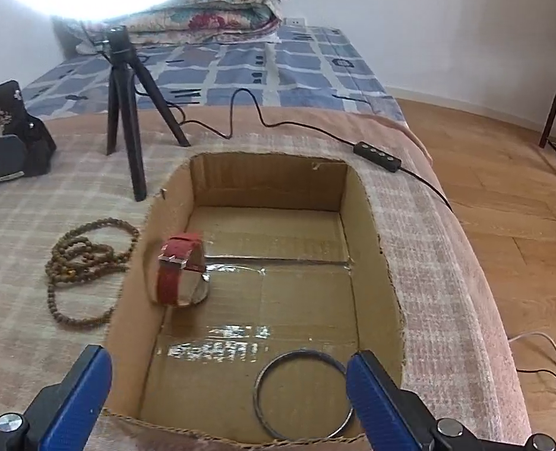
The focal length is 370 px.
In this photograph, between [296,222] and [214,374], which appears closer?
[214,374]

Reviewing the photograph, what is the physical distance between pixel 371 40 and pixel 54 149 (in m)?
1.466

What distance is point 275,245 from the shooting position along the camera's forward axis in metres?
0.338

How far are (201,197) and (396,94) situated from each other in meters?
1.553

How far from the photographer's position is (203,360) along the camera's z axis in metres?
0.244

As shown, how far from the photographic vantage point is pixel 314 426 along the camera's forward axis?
0.694 ft

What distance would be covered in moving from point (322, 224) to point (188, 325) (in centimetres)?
16.8

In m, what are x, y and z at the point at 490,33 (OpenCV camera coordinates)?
(1.057, -0.927, 1.366)

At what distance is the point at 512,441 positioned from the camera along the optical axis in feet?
0.668

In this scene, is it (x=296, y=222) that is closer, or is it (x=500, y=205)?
(x=296, y=222)

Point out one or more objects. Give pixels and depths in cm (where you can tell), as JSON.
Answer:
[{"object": "wooden bead necklace", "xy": [82, 264]}, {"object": "dark bangle", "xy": [304, 397]}, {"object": "cardboard box", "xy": [387, 293], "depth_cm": 23.6}, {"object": "red-strapped watch", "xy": [182, 269], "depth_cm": 25.3}]

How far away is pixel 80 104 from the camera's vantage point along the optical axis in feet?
2.144

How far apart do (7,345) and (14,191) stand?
0.261 metres

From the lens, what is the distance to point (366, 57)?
1.538 meters

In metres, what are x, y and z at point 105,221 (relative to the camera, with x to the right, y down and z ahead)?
(-0.181, -0.007, 0.357)

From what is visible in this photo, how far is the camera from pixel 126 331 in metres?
0.211

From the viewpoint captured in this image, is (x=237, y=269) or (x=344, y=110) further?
(x=344, y=110)

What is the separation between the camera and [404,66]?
5.074ft
